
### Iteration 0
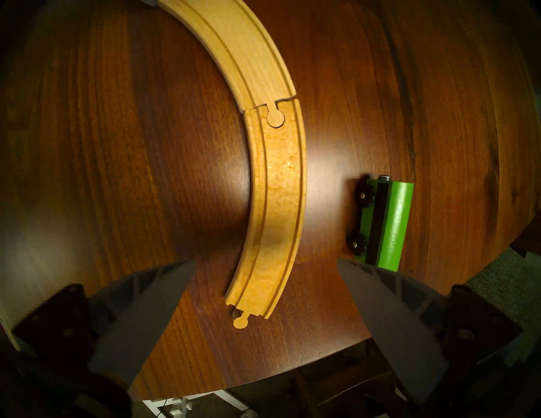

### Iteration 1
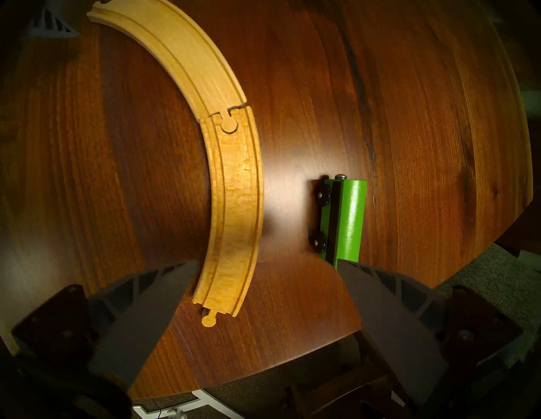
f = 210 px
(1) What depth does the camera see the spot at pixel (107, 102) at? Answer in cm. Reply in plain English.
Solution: The photo places the spot at pixel (107, 102) at a depth of 13.4 cm.
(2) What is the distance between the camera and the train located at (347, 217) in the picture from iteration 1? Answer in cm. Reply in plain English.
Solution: The distance between the lens and the train located at (347, 217) in the picture from iteration 1 is 15.3 cm.
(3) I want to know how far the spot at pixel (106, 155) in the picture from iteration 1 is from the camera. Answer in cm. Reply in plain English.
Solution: The spot at pixel (106, 155) in the picture from iteration 1 lies at roughly 13.9 cm from the camera.
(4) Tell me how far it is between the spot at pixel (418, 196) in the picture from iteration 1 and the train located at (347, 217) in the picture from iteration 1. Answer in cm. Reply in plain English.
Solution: The distance separating the spot at pixel (418, 196) in the picture from iteration 1 and the train located at (347, 217) in the picture from iteration 1 is roughly 12.8 cm.
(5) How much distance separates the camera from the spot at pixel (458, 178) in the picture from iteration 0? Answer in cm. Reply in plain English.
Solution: The spot at pixel (458, 178) in the picture from iteration 0 is at a depth of 19.9 cm.
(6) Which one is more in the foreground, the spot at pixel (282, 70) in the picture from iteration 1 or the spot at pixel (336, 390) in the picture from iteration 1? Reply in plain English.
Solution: Of the spot at pixel (282, 70) in the picture from iteration 1 and the spot at pixel (336, 390) in the picture from iteration 1, the shallower in depth is the spot at pixel (282, 70) in the picture from iteration 1.
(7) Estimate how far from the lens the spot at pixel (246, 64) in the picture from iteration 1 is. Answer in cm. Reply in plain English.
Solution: The distance between the lens and the spot at pixel (246, 64) in the picture from iteration 1 is 15.5 cm.
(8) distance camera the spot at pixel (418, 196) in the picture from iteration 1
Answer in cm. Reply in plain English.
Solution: The distance between the lens and the spot at pixel (418, 196) in the picture from iteration 1 is 21.5 cm.
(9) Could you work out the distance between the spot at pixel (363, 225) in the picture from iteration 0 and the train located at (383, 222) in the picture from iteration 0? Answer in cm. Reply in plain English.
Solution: The actual distance between the spot at pixel (363, 225) in the picture from iteration 0 and the train located at (383, 222) in the picture from iteration 0 is close to 2.3 cm.
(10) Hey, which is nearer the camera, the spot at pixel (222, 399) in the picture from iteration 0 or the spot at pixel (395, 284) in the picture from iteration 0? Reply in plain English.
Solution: Looking at the spot at pixel (222, 399) in the picture from iteration 0 and the spot at pixel (395, 284) in the picture from iteration 0, the camera sits closer to the spot at pixel (395, 284) in the picture from iteration 0.
